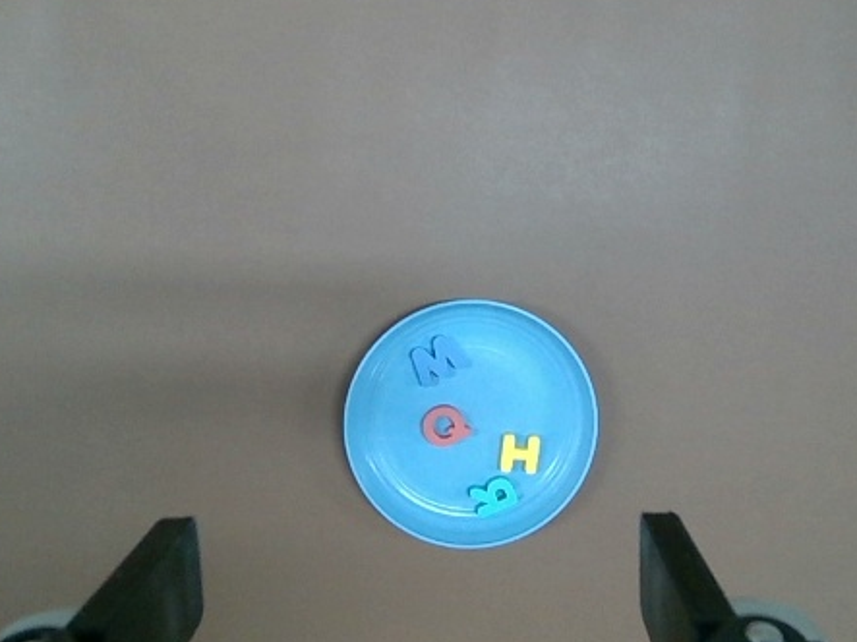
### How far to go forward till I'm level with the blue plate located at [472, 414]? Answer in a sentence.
To be level with the blue plate located at [472, 414], the gripper must still advance 42.3 cm.

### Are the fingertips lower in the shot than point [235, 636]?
No.

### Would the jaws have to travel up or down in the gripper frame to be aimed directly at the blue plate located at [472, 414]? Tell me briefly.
It's down in the gripper's frame.

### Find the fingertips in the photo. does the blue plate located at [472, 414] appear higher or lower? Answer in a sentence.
In the photo, the blue plate located at [472, 414] appears higher than the fingertips.

